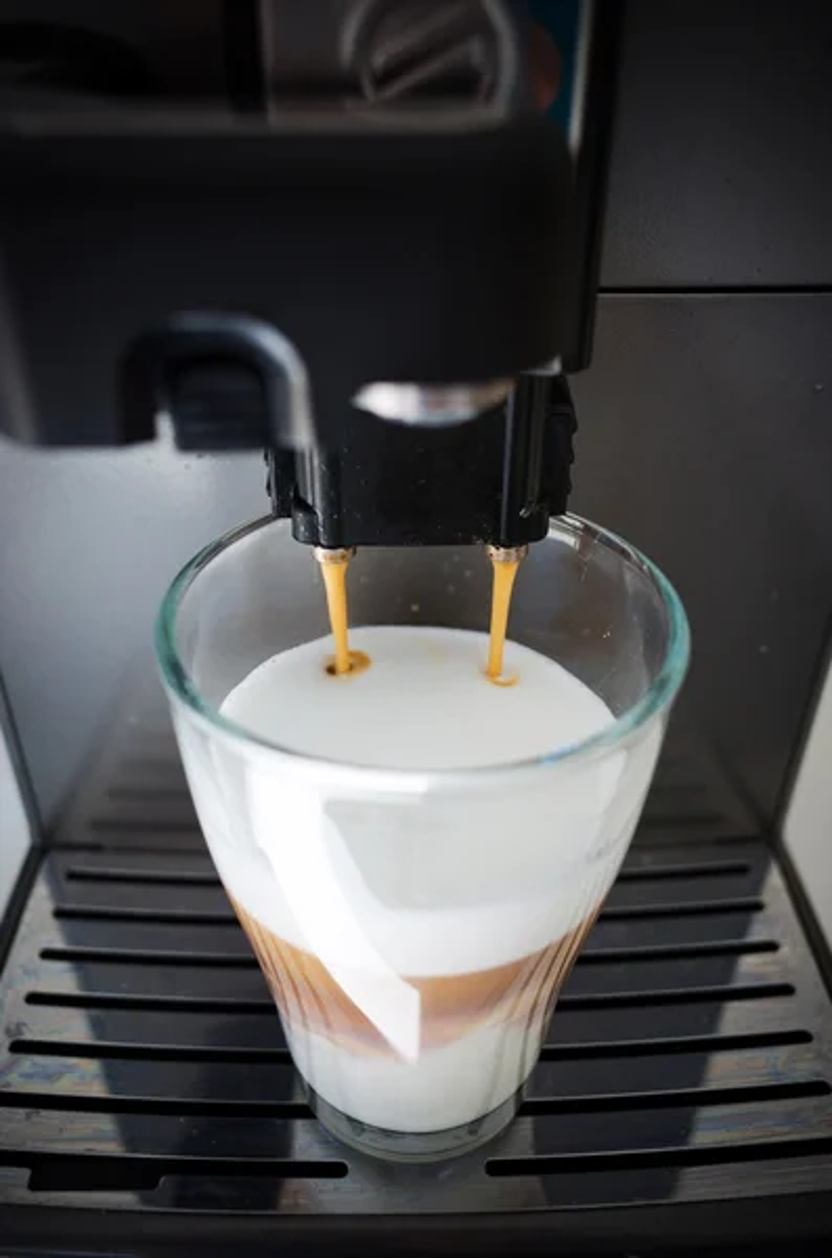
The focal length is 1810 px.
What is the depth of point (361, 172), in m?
0.234
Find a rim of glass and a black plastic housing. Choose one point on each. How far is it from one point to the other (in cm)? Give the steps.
Rim of glass: pixel (449, 778), depth ≈ 29.0 cm
Black plastic housing: pixel (436, 476), depth ≈ 29.4 cm
Difference in the image plane ≈ 4.9 cm
Depth difference = 29.4 − 29.0 = 0.4 cm
Total distance = √(difference in the image plane² + depth difference²) = √(4.9² + 0.4²) = 4.9 cm
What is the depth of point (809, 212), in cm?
33.8
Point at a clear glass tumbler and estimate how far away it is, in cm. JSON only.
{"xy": [422, 856], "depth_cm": 30.2}
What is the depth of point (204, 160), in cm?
23.3
